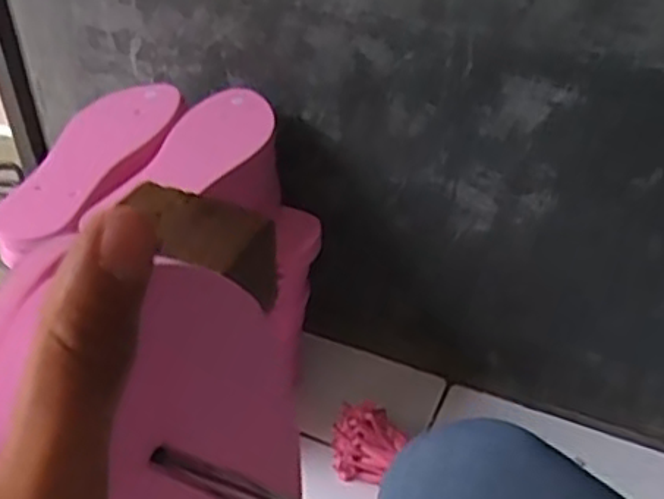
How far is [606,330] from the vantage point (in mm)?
817

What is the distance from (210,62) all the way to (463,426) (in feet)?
1.708

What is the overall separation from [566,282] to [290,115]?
12.44 inches

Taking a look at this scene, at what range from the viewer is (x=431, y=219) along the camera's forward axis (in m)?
0.836

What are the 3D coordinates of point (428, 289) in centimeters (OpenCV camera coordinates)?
(10.2, 4.3, 88.2)

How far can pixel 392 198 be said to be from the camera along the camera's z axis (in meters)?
0.845

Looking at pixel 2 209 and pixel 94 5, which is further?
pixel 94 5

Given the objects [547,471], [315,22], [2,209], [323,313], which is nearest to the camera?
[547,471]

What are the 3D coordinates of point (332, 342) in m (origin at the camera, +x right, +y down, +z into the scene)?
(0.000, 0.112, 0.996)

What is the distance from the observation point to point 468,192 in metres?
0.800

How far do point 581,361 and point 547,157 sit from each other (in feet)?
0.759

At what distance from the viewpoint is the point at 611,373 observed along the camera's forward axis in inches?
33.09

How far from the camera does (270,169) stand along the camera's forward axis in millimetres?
808

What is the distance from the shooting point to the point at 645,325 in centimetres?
79.3

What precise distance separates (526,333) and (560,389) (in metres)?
0.077

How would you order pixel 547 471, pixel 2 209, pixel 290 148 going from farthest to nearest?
1. pixel 290 148
2. pixel 2 209
3. pixel 547 471

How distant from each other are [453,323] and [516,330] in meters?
0.067

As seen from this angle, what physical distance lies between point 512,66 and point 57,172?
40.9cm

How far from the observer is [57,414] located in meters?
0.152

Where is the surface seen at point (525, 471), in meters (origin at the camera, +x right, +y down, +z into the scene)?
(0.100, 0.115, 0.432)

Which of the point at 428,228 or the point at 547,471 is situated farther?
the point at 428,228

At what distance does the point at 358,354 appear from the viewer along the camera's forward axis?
0.984m

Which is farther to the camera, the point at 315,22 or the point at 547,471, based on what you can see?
the point at 315,22
